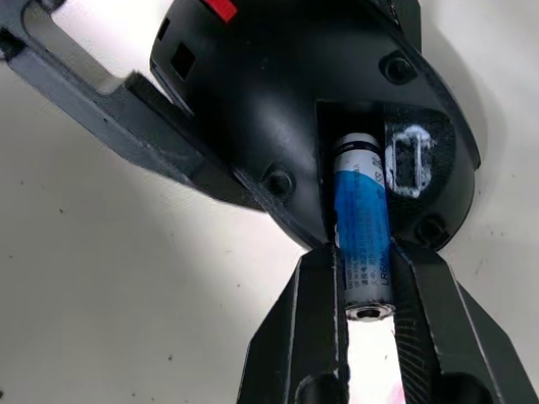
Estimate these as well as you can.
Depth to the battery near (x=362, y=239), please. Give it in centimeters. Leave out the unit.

9.4

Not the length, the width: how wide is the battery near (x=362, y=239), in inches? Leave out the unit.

0.5

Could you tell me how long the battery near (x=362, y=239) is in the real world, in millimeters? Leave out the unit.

48

